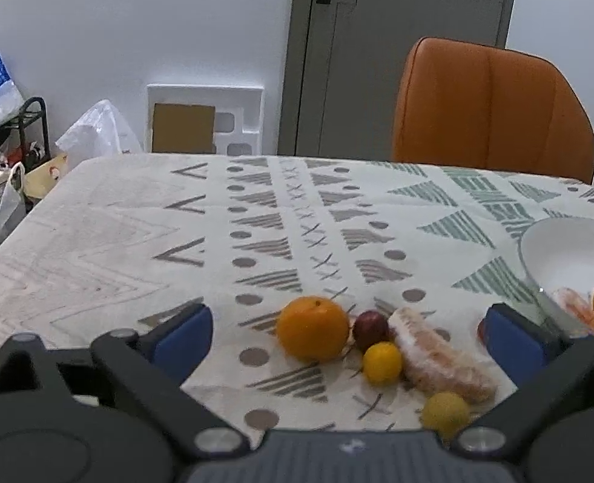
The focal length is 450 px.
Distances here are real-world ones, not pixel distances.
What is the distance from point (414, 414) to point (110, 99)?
1.733 metres

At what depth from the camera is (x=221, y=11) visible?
1490 mm

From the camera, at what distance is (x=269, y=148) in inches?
69.52

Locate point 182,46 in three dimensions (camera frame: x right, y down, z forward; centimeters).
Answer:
(-44.8, -71.7, 154.8)

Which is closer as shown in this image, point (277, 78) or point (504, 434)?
point (504, 434)

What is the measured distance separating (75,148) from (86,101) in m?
0.268

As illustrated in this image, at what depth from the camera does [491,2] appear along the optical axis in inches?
59.11

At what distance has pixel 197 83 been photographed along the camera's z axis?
64.00 inches

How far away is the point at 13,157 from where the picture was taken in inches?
60.24

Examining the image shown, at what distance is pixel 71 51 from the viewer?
150.6 centimetres

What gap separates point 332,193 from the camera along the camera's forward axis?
472mm

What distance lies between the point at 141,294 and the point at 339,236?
173mm

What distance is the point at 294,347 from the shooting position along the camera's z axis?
262 millimetres

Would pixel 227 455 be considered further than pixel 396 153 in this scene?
No

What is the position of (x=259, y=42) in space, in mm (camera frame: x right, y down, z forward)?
(-154, -735, 1561)

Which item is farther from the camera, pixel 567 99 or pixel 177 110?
pixel 177 110

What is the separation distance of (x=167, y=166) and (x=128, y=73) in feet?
4.313

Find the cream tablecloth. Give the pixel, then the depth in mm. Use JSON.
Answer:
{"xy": [126, 234], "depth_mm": 372}
